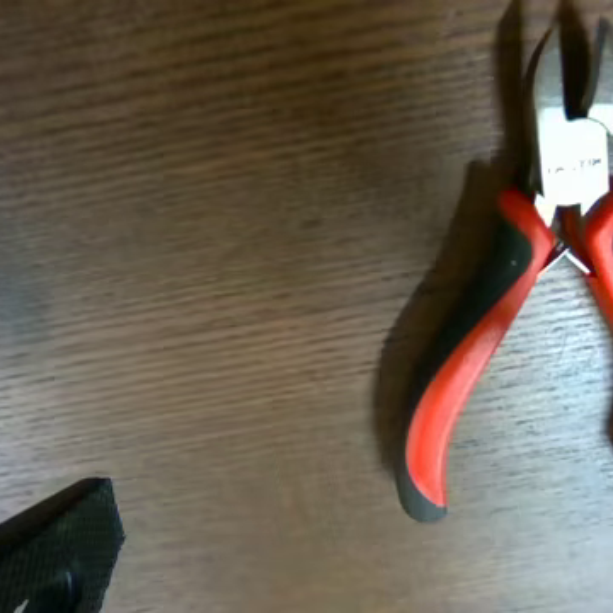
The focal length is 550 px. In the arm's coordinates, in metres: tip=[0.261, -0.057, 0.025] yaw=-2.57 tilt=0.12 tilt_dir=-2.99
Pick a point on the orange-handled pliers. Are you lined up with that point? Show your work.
Orange-handled pliers: pixel (564, 215)
Spot straight below the gripper: (358, 378)
Gap right in the picture ≈ 0.040 m
Gap up in the picture ≈ 0.041 m
Picture right, in the arm's axes = (cos(yaw), sin(yaw)) = (cos(-2.57), sin(-2.57)) = (-0.841, -0.541)
Picture up, in the arm's axes = (-sin(yaw), cos(yaw)) = (0.541, -0.841)
Move = gap right * picture right + gap up * picture up = 0.040 * (-0.841, -0.541) + 0.041 * (0.541, -0.841) = (-0.011, -0.056) m
New position = tip + move = (0.261, -0.057) + (-0.011, -0.056) = (0.250, -0.113) m
Distance to move = sqrt((-0.011)^2 + (-0.056)^2) = 0.057 m
Lined up (within 0.02 m)? 0.057 >= 0.02, so no
